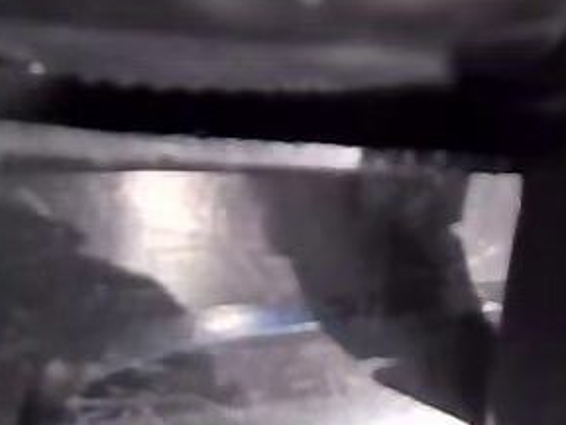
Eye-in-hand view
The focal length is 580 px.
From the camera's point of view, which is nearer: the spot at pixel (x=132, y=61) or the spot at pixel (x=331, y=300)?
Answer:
the spot at pixel (x=132, y=61)
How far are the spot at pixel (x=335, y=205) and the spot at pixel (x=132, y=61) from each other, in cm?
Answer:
3 centimetres
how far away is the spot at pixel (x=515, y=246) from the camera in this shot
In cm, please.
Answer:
7 centimetres
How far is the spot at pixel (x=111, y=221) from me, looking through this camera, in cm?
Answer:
7 centimetres
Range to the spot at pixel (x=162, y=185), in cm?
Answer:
7 centimetres
